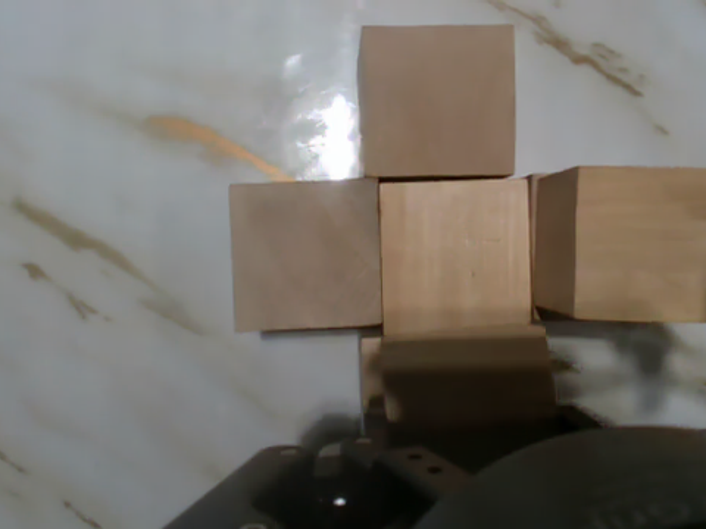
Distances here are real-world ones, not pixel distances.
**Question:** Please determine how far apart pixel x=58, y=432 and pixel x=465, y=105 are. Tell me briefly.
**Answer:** roughly 242mm

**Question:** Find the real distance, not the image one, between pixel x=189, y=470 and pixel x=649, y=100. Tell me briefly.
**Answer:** ~282mm

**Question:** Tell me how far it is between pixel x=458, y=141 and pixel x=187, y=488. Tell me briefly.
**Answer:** Straight line: 207mm.

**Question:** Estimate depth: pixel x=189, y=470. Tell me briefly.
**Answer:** About 321mm from the camera.

